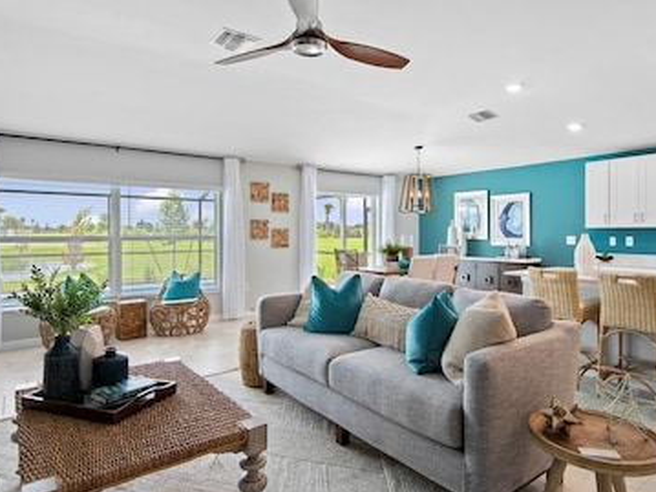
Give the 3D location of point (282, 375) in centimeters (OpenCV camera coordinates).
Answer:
(-30, 90, 313)

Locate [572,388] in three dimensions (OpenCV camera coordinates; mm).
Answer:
(1262, 731, 2216)

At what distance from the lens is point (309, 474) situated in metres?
2.29

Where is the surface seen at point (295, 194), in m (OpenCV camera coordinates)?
(-0.49, -0.81, 7.10)

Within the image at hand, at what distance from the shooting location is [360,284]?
3281 millimetres

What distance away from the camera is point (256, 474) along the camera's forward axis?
1.84 meters

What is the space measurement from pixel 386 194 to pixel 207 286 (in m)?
3.64

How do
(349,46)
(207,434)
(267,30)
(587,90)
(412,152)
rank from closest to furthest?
(207,434) < (349,46) < (267,30) < (587,90) < (412,152)

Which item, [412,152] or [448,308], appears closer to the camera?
[448,308]

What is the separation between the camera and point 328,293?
10.5ft

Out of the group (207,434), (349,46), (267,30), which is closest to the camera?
(207,434)

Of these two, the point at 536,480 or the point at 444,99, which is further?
the point at 444,99

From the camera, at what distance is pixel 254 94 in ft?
12.4

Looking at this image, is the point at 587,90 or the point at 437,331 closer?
the point at 437,331

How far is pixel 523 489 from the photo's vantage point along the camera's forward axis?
2130 mm

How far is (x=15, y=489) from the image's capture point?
2234mm

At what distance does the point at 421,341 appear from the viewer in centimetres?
230

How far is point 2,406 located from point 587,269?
476cm

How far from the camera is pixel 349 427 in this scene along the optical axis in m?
2.44

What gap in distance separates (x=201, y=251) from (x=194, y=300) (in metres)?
1.04

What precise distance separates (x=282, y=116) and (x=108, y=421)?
330cm

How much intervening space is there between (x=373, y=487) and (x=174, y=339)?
369 cm

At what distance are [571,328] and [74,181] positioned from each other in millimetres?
5319
